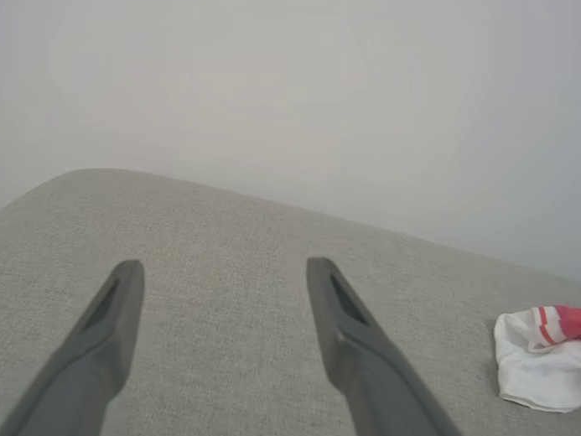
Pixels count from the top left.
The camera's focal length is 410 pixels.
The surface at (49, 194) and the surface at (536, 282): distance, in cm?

48.8

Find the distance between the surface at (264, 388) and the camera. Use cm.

24.5

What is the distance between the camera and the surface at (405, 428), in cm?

6.8

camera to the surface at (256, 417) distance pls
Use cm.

22.9

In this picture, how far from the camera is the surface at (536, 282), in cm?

42.3

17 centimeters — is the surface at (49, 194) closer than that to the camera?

No

